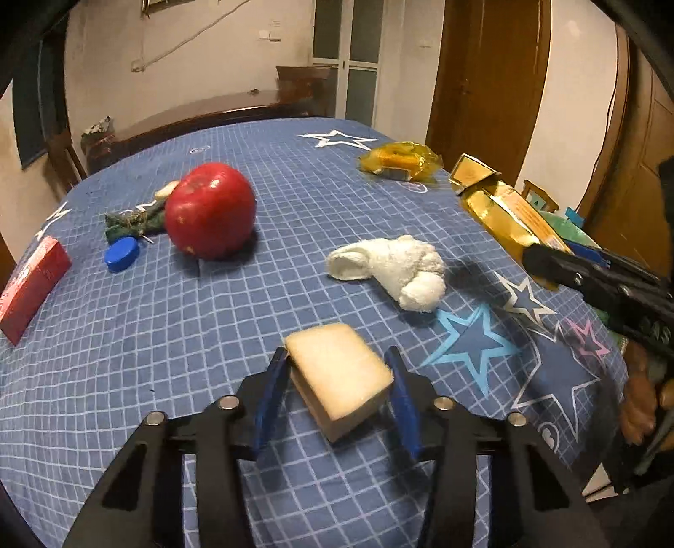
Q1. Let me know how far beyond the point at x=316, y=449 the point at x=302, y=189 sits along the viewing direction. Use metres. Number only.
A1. 0.178

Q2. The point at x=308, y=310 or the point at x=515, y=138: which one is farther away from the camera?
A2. point at x=515, y=138

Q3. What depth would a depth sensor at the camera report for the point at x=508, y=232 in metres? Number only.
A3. 0.135

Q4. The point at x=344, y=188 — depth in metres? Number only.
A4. 0.298

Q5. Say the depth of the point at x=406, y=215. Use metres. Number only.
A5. 0.264

